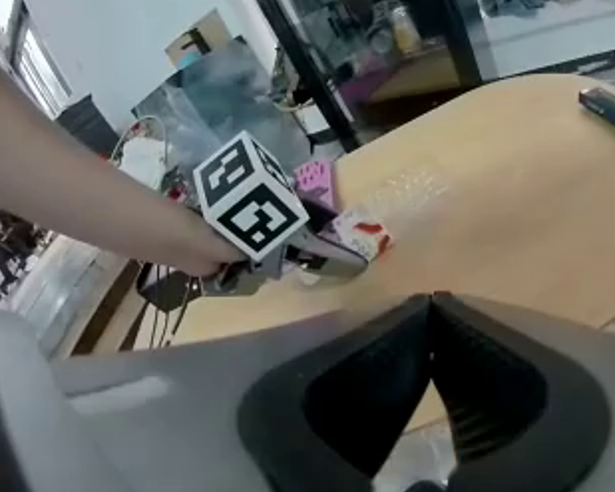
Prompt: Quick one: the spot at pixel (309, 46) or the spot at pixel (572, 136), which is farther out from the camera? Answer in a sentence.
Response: Measured from the camera, the farther of the spot at pixel (572, 136) and the spot at pixel (309, 46) is the spot at pixel (309, 46).

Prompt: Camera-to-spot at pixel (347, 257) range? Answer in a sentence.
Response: The spot at pixel (347, 257) has a depth from the camera of 348 mm.

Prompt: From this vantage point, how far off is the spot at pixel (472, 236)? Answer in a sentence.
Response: The picture puts the spot at pixel (472, 236) at a depth of 316 mm.

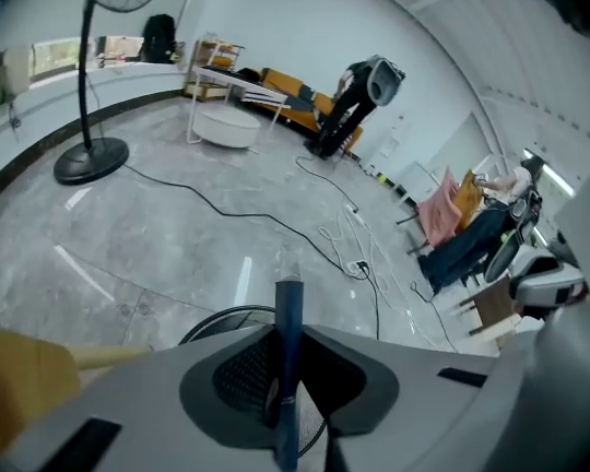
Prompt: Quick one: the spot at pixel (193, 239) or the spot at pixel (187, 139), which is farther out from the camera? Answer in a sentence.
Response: Measured from the camera, the farther of the spot at pixel (187, 139) and the spot at pixel (193, 239) is the spot at pixel (187, 139).

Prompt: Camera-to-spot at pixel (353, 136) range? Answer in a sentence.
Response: The spot at pixel (353, 136) has a depth from the camera of 2197 mm.

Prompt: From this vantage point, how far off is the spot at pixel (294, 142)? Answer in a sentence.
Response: The picture puts the spot at pixel (294, 142) at a depth of 1781 mm.

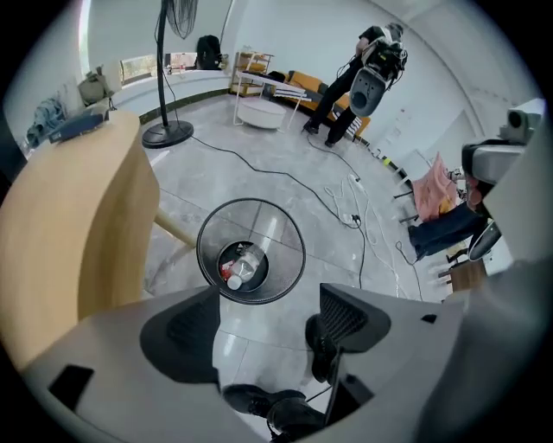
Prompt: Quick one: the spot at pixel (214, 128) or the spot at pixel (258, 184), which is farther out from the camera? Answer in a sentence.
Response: Measured from the camera, the farther of the spot at pixel (258, 184) and the spot at pixel (214, 128) is the spot at pixel (214, 128).

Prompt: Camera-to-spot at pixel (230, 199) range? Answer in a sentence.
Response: The spot at pixel (230, 199) has a depth from the camera of 617 mm.

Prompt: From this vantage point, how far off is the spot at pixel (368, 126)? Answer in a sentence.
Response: The picture puts the spot at pixel (368, 126) at a depth of 2080 mm.

